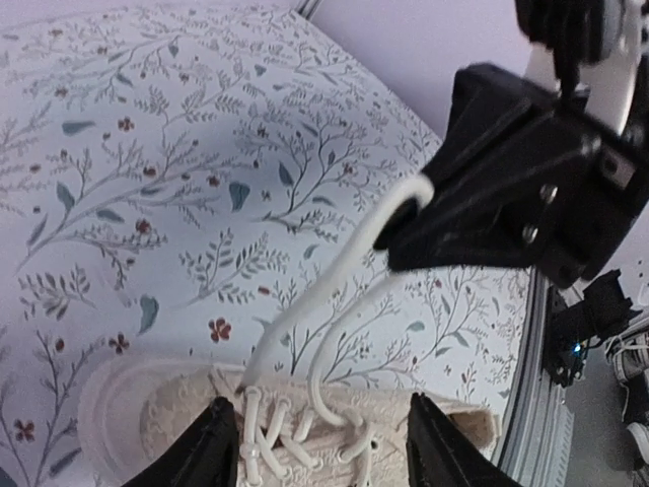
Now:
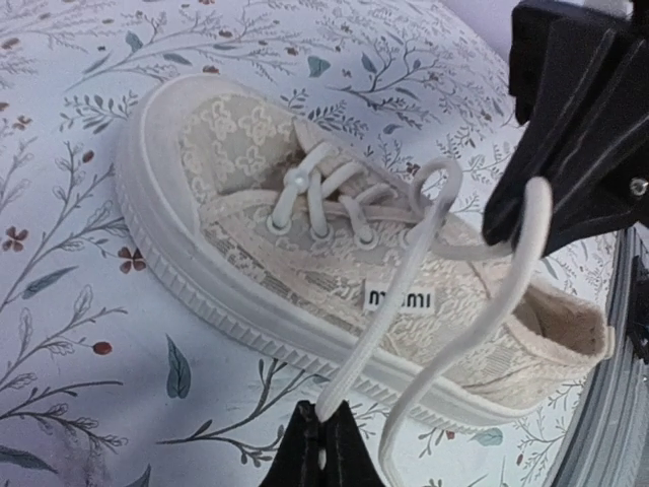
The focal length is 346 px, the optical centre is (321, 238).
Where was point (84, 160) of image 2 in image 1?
[57, 349]
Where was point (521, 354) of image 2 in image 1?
hidden
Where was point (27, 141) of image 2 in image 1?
[0, 332]
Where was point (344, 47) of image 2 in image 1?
[261, 159]
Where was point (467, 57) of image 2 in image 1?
[381, 127]
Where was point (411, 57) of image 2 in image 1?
[325, 150]
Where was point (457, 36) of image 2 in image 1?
[371, 101]
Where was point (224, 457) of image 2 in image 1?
out of view
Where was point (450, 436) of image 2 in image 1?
out of view
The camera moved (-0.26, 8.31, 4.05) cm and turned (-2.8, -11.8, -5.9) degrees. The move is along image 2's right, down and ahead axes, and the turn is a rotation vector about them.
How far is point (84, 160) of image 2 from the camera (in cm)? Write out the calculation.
Same point in image 1: (57, 349)
Lens distortion: too large to triangulate
Depth ≈ 14.8 cm
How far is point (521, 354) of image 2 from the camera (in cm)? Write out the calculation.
Same point in image 1: hidden, so can't triangulate
Depth ≈ 11.3 cm
